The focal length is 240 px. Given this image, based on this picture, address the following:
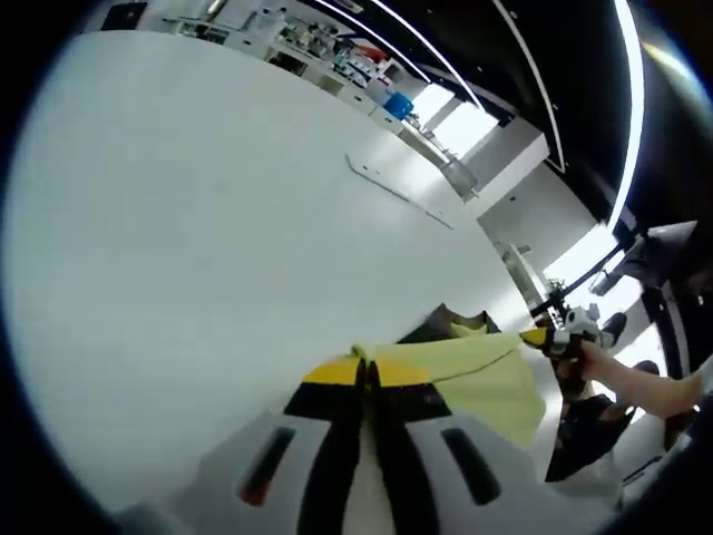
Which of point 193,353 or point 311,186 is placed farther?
point 311,186

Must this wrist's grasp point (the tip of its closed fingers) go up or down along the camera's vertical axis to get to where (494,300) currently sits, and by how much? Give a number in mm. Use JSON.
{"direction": "down", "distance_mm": 29}

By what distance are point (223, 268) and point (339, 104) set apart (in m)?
0.730

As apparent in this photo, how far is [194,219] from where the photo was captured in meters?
0.116

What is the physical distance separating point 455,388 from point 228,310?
16.5cm

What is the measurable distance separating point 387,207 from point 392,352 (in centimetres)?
22.2

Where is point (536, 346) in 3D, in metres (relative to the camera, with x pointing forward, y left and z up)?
(0.317, -0.305, -0.152)

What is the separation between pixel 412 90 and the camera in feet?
19.281

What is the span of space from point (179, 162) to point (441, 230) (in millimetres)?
431

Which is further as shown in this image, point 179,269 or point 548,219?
point 548,219

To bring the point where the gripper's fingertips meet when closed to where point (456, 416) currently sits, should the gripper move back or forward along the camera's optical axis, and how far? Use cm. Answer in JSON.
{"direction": "back", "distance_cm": 6.3}

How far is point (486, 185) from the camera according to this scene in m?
3.820

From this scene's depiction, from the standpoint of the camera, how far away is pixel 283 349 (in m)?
0.112

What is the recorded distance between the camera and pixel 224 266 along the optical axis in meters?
0.116

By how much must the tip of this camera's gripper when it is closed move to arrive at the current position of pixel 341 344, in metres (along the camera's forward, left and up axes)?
(0.014, 0.012, -0.001)

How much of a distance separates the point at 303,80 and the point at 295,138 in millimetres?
560

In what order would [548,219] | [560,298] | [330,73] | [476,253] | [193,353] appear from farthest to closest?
[548,219] > [330,73] > [560,298] > [476,253] > [193,353]

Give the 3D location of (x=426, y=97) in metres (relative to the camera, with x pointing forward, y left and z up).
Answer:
(5.793, -1.870, 5.034)

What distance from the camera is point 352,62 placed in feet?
13.927

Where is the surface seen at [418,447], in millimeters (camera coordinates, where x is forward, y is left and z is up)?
(48, -15, -51)

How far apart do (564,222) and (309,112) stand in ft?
17.165

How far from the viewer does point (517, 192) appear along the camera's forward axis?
4.288 meters

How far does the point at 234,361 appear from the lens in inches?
3.57

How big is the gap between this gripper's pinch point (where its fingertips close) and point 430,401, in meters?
0.058

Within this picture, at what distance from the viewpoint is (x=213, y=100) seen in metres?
0.202

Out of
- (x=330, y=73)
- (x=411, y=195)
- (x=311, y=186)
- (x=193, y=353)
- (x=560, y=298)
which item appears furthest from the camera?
(x=330, y=73)

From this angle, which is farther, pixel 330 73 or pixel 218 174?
pixel 330 73
